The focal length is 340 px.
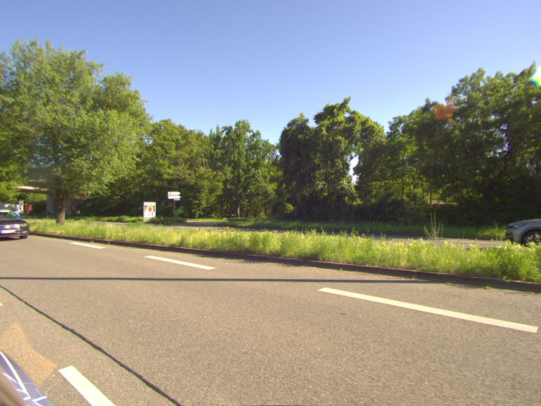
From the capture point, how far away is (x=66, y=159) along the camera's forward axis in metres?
17.3

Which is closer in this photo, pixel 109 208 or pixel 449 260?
pixel 449 260

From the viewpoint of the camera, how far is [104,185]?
1791 cm

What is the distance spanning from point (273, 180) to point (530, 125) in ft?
142

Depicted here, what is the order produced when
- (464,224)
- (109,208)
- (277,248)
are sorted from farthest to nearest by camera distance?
(109,208) → (464,224) → (277,248)

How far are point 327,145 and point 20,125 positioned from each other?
72.2 ft

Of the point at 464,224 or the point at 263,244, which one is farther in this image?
the point at 464,224

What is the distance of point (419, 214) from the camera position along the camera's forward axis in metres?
28.8

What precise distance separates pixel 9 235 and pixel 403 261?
17235mm

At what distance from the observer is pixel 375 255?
837 centimetres

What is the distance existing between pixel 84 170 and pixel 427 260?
52.0 feet

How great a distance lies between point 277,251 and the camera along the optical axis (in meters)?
9.11

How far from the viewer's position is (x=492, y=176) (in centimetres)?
2272

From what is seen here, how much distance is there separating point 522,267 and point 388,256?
2.49m

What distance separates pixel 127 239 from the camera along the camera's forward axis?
12867 mm

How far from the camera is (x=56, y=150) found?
17538mm

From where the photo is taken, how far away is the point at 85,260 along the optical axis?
32.7 ft

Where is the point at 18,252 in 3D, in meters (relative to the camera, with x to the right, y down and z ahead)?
(-8.59, 1.64, 11.76)

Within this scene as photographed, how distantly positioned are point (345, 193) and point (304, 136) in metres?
7.28

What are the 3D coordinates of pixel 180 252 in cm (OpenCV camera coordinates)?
(-277, 148, 1050)

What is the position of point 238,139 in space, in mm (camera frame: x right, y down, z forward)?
(-4735, -9279, 50657)

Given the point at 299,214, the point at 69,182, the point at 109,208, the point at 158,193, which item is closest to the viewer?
the point at 69,182

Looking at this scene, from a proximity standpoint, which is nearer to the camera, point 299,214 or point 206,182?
point 299,214
